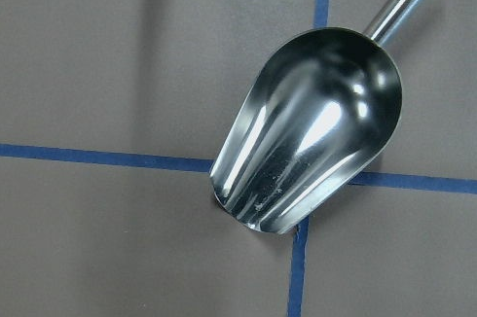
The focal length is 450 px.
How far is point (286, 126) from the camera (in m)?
0.319
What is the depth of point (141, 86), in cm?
35.6
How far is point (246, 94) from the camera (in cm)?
31.5
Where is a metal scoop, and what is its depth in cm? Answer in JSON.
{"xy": [319, 114], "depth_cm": 31.6}
